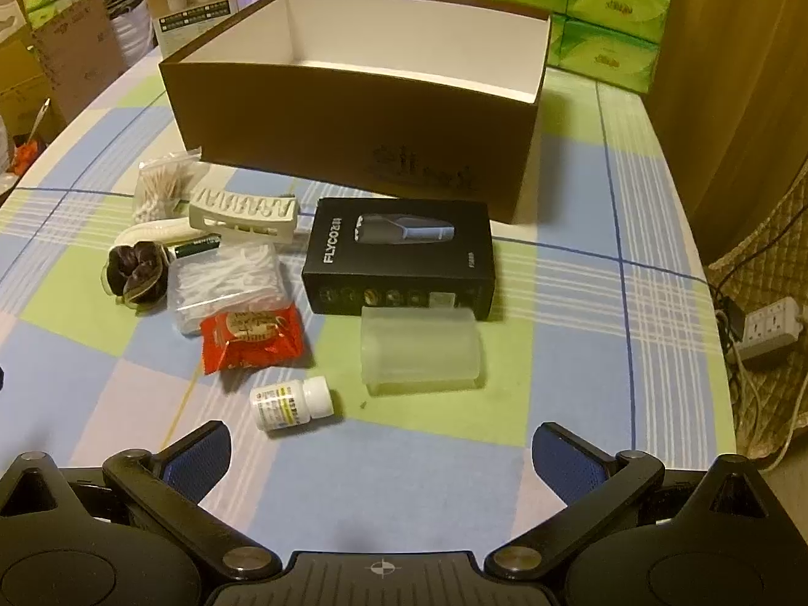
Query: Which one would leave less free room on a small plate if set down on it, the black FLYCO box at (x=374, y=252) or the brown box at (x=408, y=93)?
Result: the brown box
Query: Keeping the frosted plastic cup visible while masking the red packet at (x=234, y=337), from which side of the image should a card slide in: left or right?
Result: left
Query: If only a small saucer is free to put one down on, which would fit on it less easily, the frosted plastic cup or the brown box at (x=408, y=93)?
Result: the brown box
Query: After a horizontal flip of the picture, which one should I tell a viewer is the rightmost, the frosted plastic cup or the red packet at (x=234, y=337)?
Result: the red packet
